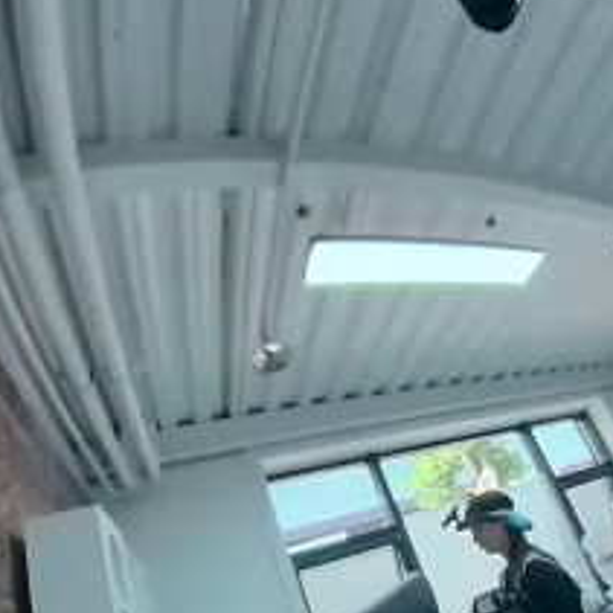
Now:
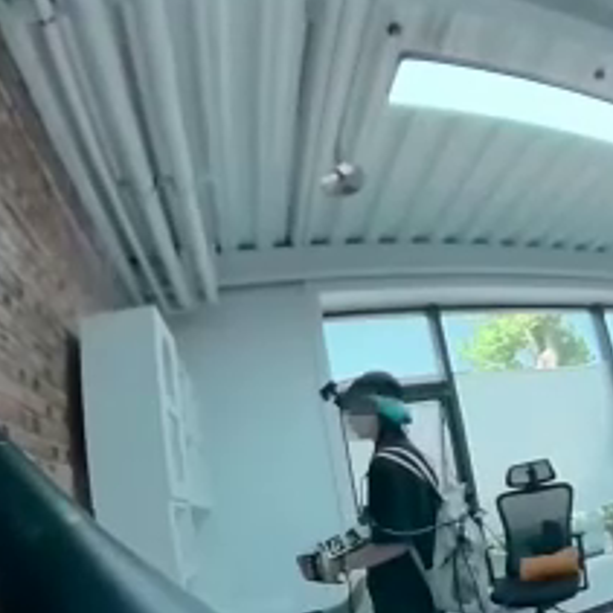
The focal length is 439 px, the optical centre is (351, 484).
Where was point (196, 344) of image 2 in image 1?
[143, 524]
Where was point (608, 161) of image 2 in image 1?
[511, 297]
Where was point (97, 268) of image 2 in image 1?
[38, 462]
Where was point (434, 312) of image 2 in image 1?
[373, 459]
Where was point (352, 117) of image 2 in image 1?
[274, 298]
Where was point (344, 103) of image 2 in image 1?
[264, 285]
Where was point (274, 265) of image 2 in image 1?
[214, 437]
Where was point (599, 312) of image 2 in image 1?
[527, 429]
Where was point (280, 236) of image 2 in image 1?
[217, 410]
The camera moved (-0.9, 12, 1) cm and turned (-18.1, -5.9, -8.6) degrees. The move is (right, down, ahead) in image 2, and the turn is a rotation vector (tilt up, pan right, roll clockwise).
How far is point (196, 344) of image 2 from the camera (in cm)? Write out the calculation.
In image 1: (143, 524)
Lens distortion: too large to triangulate
Depth ≈ 260.8 cm
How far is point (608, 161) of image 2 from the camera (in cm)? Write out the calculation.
In image 1: (511, 297)
Lens distortion: too large to triangulate
Depth ≈ 209.0 cm
